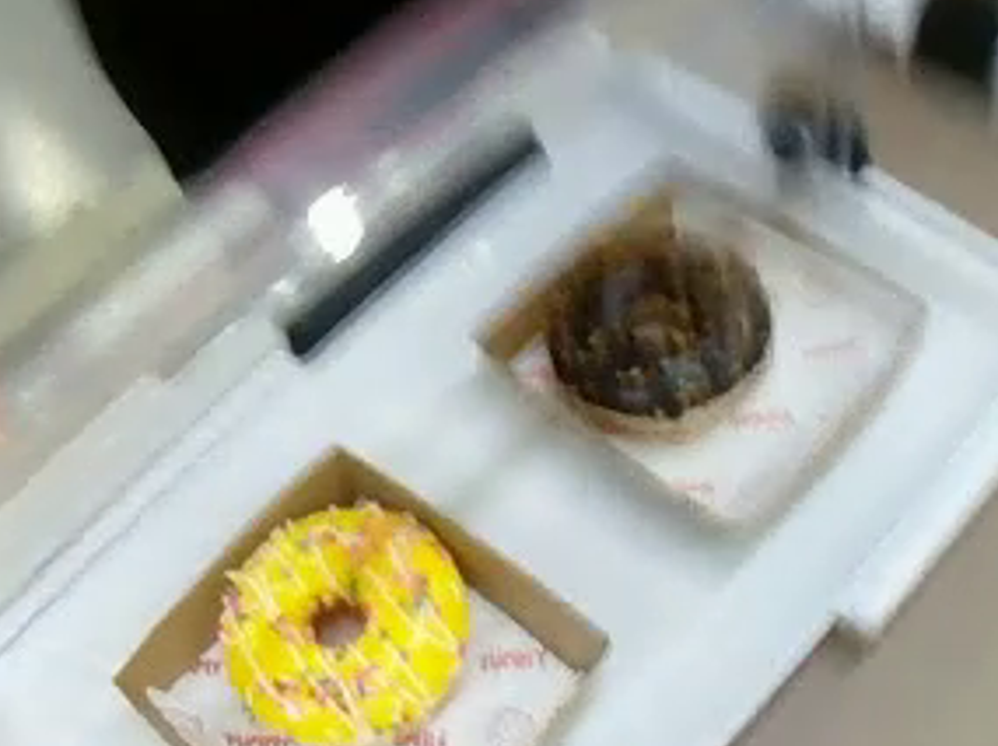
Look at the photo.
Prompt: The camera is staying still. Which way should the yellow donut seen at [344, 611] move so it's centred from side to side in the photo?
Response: right

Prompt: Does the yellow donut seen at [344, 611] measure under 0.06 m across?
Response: nope

